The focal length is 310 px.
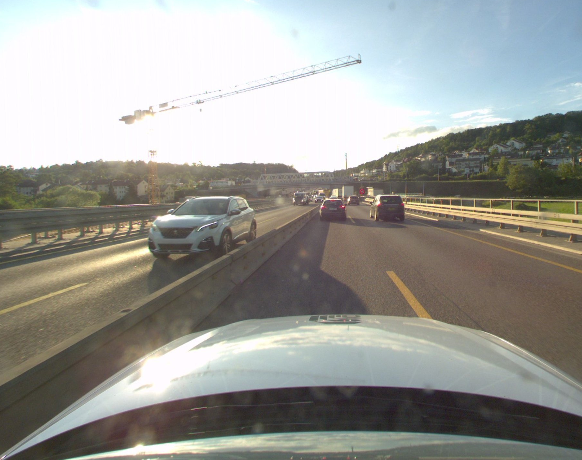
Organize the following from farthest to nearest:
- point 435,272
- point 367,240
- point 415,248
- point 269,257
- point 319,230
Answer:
point 319,230, point 367,240, point 415,248, point 269,257, point 435,272

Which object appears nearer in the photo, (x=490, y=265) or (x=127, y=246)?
(x=490, y=265)

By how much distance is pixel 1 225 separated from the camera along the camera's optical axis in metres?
10.6

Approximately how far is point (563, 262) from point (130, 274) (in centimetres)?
927

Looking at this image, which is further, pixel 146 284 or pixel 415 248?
pixel 415 248

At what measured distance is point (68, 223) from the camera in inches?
509

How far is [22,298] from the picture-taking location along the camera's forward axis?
18.5ft

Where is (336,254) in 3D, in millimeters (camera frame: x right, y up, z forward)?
(1298, -624, 8415)

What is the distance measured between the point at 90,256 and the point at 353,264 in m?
7.19

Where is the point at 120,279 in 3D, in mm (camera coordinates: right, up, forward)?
(-3188, -897, 6650)

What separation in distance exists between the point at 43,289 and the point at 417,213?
2309 cm

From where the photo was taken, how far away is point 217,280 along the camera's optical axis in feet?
15.7

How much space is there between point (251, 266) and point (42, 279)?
155 inches

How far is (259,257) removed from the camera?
7308 mm

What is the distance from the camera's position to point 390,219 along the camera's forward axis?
19451 mm

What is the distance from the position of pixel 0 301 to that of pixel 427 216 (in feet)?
67.7

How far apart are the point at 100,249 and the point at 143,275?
15.7ft

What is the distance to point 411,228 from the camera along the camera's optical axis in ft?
46.8

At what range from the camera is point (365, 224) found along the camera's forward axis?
16820 mm

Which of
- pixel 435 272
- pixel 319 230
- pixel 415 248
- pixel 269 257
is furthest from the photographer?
pixel 319 230

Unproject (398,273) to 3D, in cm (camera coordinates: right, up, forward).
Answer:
(214, -83, 598)

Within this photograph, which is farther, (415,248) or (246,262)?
(415,248)

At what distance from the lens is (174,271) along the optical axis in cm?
705
